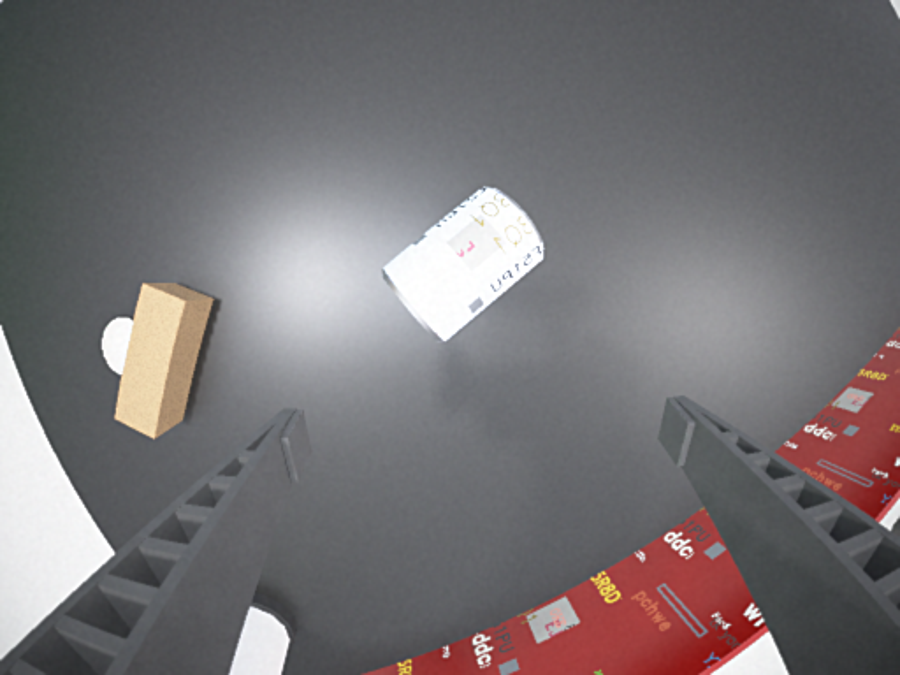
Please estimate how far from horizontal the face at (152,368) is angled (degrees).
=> approximately 0 deg
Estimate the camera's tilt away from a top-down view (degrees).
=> approximately 9 deg
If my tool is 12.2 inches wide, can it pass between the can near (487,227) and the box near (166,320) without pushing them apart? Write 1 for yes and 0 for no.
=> 0
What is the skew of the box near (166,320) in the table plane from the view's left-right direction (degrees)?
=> approximately 69 deg
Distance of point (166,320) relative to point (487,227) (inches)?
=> approximately 10.2 inches
